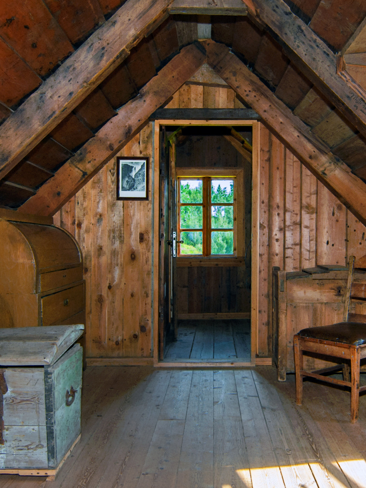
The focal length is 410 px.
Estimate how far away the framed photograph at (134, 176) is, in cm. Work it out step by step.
Opposite edges: (132, 157), (132, 200)
True span ~ 34.7 cm
Span in pixels = 200 - 157 = 43 px
Distance = focal length * true span / span in pixels = 410 * 34.7 / 43 = 330.9 cm
